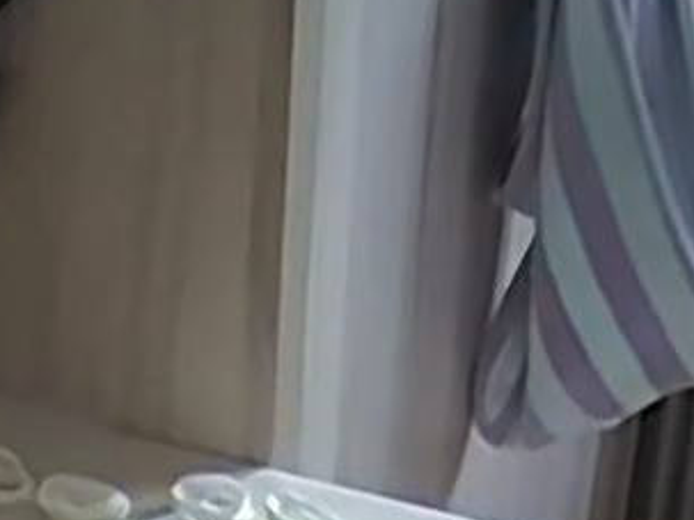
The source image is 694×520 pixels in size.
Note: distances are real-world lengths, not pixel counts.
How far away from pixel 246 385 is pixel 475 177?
1.038ft

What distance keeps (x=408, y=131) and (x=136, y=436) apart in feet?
0.697

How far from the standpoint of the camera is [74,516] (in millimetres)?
638

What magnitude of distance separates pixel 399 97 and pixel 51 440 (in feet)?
0.747

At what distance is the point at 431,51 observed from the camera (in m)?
0.816

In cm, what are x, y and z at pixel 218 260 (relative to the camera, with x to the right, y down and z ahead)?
(-5.2, 0.0, 67.2)

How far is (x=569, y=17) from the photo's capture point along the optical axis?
0.864 metres

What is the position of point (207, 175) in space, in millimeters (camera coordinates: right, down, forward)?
(-56, -34, 657)

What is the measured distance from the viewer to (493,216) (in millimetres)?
1010

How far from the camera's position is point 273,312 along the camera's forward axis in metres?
0.681

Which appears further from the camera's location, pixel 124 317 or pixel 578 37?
pixel 578 37

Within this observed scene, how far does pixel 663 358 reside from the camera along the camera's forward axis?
1.005 meters

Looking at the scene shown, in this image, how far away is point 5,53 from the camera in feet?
2.180

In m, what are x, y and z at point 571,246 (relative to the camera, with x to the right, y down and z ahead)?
(0.127, -0.008, 0.948)

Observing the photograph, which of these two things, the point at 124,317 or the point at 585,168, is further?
the point at 585,168

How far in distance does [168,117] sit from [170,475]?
0.507 ft

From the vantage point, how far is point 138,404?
2.305 ft

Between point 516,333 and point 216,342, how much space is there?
1.172 ft

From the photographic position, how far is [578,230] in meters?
0.949

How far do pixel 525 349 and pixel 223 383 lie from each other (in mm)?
354
